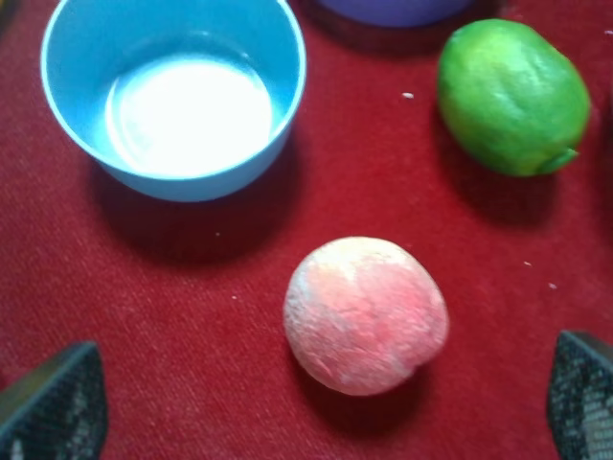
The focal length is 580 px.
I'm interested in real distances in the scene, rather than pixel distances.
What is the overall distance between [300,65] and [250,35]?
0.06 metres

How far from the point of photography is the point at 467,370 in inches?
11.23

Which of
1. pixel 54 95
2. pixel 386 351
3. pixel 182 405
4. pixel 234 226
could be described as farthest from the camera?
pixel 234 226

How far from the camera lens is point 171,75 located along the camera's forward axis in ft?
1.02

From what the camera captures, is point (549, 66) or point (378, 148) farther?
point (378, 148)

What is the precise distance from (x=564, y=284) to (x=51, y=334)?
253 mm

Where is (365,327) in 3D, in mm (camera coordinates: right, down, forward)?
(22, 37, 223)

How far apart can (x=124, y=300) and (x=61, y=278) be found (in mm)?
31

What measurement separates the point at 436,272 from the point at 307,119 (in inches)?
4.16

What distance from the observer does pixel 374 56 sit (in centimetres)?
32.7

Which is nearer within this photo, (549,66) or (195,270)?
(549,66)

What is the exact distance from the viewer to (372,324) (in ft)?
0.73

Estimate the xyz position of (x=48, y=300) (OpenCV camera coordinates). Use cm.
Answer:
(-12.3, 3.3, 27.9)

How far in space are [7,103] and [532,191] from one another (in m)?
0.28

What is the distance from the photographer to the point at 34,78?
0.31m

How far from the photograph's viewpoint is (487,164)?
0.950 ft

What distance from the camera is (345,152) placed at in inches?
12.23

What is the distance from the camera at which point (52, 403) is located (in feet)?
0.30

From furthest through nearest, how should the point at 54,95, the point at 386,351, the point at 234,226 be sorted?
the point at 234,226 > the point at 54,95 > the point at 386,351

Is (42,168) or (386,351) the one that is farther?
(42,168)

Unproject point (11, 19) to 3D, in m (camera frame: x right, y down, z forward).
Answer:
(-0.159, -0.113, 0.315)

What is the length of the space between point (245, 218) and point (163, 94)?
0.08 m

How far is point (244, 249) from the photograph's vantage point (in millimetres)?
292
